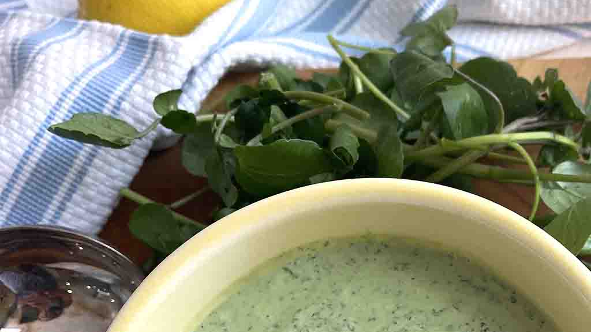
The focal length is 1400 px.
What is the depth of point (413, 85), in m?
0.51
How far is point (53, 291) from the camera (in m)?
0.56
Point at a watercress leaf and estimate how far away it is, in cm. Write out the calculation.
Location: (99, 129)
Edge pixels: (49, 127), (152, 129)
Size in the image = sqrt((152 - 49)**2 + (129 - 127)**2) = 103 px
True size ~ 3.8 cm
Distance = focal length * true size / size in the image = 1400 * 3.8 / 103 = 51.7 cm
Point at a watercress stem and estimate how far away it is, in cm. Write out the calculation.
Location: (496, 142)
Edge pixels: (406, 155), (578, 144)
Size in the image = sqrt((578 - 406)**2 + (155 - 144)**2) = 172 px
True size ~ 6.2 cm
Distance = focal length * true size / size in the image = 1400 * 6.2 / 172 = 50.5 cm
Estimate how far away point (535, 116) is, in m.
0.54
